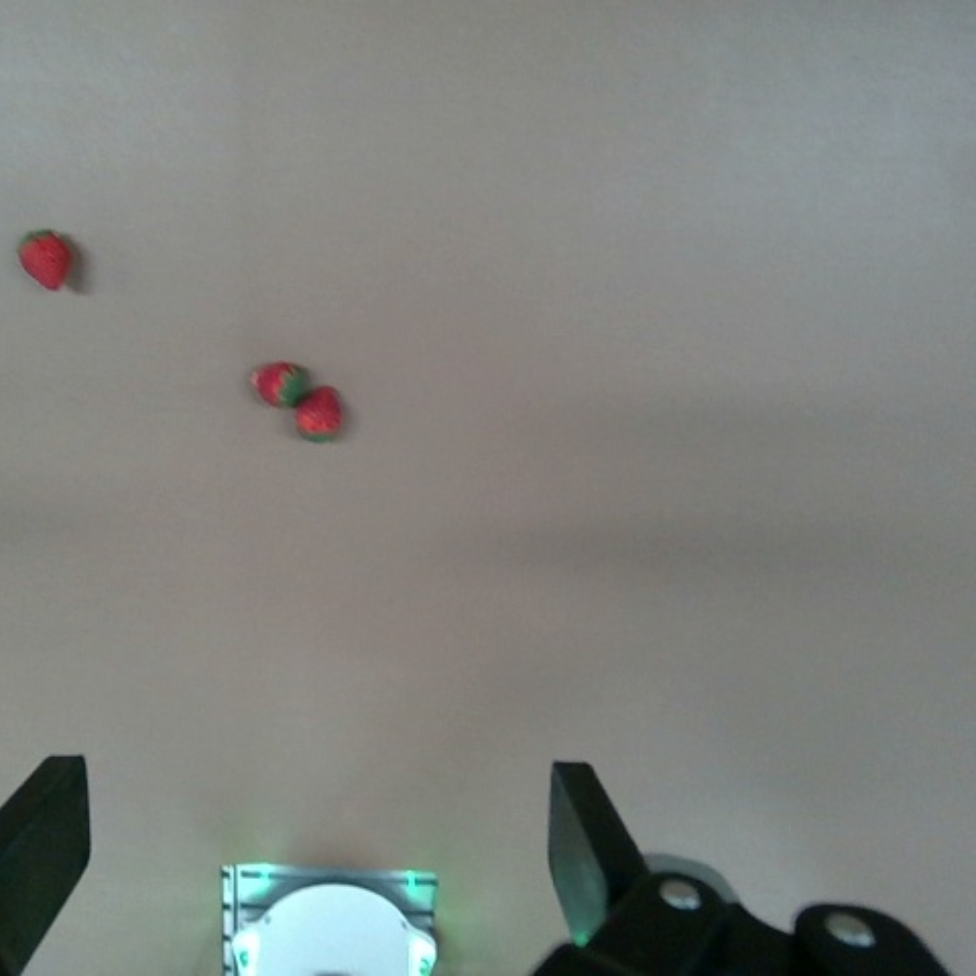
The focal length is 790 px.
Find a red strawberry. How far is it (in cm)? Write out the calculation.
Location: (45, 255)
Opposite edges: (25, 236), (66, 276)
Size in pixels = sqrt((66 - 25)^2 + (276 - 236)^2) = 57 px
Actual size: about 3.5 cm
Distance = focal length * actual size / size in pixels = 790 * 3.5 / 57 = 48.5 cm
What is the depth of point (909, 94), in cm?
49.8
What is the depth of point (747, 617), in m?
0.63
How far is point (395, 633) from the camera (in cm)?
62.9
